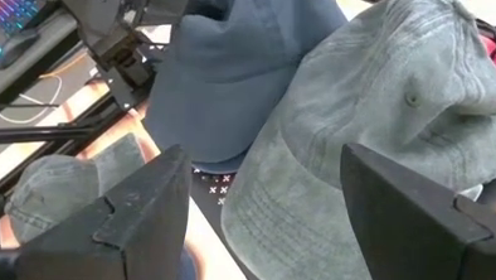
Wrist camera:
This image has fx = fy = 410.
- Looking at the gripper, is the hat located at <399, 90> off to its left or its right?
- From what I can see, right.
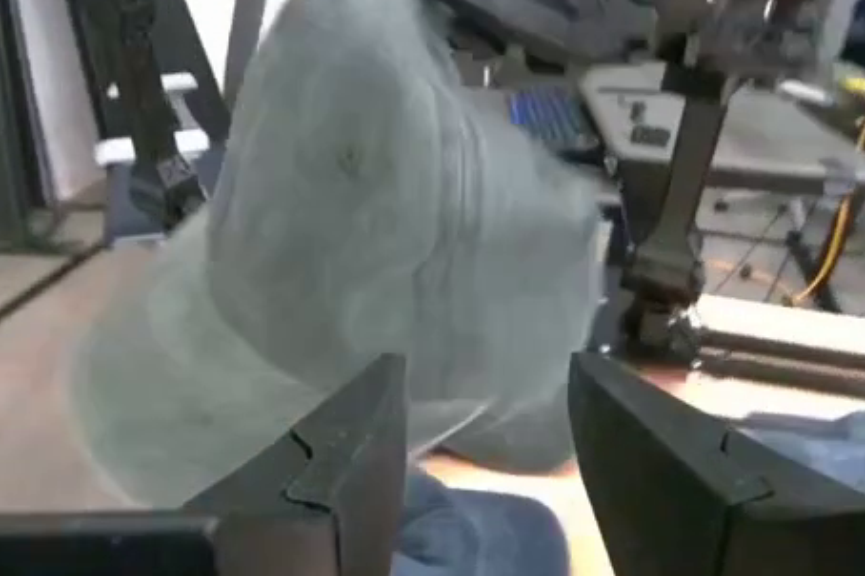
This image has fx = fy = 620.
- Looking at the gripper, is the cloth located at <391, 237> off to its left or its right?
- From what I can see, left.
